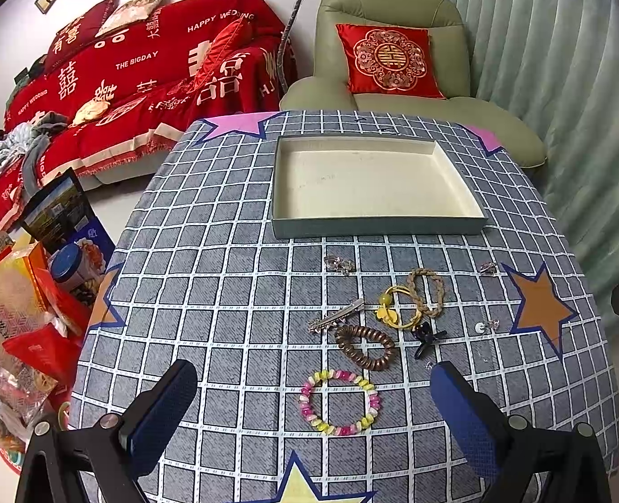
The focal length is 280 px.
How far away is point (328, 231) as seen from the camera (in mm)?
342

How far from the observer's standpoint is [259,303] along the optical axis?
0.294 metres

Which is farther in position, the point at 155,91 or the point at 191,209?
the point at 155,91

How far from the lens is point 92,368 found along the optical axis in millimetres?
233

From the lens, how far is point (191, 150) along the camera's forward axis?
1.676ft

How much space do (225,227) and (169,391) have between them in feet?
1.015

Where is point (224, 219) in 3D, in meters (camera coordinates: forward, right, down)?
(0.378, -0.119, -0.047)

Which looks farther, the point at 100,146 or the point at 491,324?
the point at 100,146

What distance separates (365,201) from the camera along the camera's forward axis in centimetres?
39.4

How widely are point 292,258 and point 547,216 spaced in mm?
498

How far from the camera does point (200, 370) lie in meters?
0.244

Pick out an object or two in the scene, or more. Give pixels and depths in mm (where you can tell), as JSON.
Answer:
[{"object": "brown coil hair tie", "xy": [365, 347]}, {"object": "silver hair clip", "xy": [336, 316], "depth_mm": 274}, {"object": "yellow hair tie", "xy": [395, 310]}, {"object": "pink-and-yellow beaded bracelet", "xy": [339, 402]}, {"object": "counter", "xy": [219, 253], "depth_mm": 339}, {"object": "shallow open box", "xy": [377, 186], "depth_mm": 418}]

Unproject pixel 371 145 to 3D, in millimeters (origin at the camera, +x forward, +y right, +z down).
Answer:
(480, 112, -197)

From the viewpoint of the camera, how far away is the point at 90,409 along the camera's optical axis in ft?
0.660

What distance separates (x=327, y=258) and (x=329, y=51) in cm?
124.4

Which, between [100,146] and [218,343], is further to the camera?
[100,146]

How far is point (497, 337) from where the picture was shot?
256 millimetres

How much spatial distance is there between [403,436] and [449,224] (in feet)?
0.876
